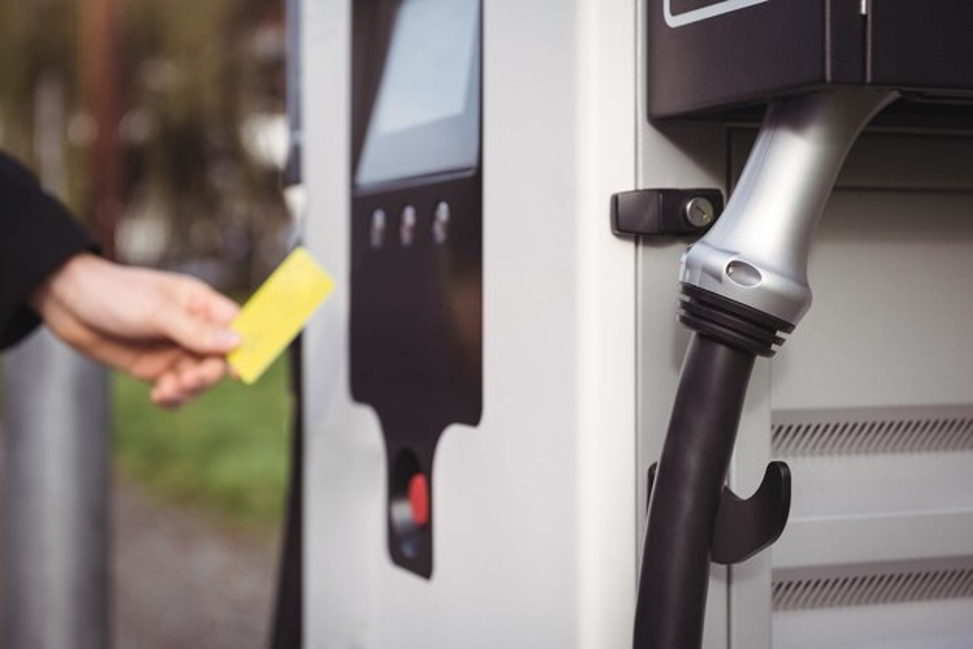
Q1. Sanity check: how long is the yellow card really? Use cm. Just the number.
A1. 9.0

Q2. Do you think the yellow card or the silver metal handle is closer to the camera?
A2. silver metal handle

